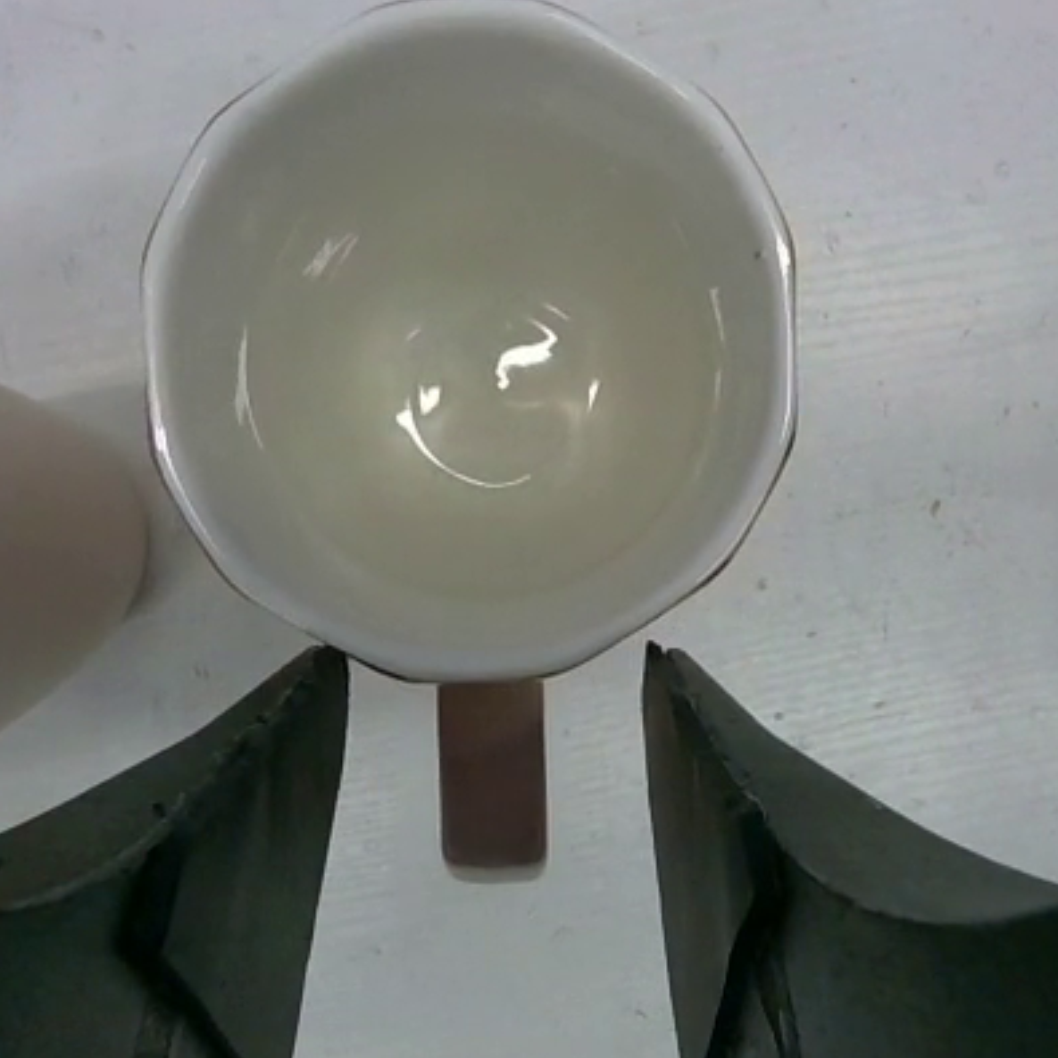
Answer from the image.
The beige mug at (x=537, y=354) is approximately 0.08 metres in width.
